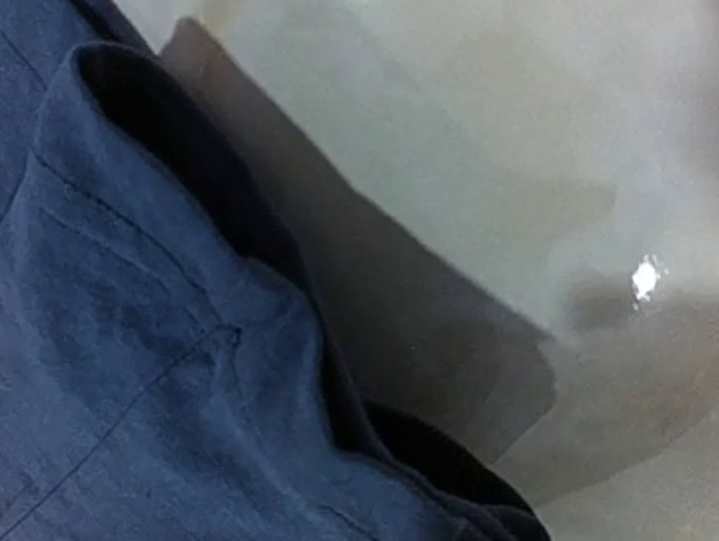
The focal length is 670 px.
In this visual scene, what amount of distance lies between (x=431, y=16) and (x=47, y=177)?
2.88 inches

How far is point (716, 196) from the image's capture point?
3.52 inches

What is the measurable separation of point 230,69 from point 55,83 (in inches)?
1.18

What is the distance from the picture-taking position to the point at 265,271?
0.355ft

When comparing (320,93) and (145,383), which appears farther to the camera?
(145,383)

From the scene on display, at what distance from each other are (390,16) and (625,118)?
37 mm

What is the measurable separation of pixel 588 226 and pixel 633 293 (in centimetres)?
1.4

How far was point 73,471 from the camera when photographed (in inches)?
6.16

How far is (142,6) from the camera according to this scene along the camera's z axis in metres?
0.102

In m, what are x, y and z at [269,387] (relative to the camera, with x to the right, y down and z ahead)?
(-0.015, 0.019, 0.107)

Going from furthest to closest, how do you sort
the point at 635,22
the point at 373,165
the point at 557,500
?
the point at 557,500
the point at 373,165
the point at 635,22

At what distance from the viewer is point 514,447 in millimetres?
124

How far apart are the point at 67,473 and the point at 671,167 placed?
6.12 inches

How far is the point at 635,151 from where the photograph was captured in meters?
0.090

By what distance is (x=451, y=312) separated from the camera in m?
0.113

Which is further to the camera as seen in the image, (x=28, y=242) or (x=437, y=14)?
(x=28, y=242)

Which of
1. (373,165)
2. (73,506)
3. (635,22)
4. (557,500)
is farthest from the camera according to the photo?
(73,506)

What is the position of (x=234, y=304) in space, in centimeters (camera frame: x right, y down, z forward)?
(-2.1, 0.6, 11.2)

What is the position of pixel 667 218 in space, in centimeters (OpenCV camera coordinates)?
(4.6, -0.8, 9.4)

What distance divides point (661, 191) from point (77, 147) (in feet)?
0.310

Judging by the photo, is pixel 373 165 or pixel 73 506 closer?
pixel 373 165

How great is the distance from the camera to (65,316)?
126 millimetres

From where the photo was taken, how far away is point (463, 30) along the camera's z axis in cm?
9.0
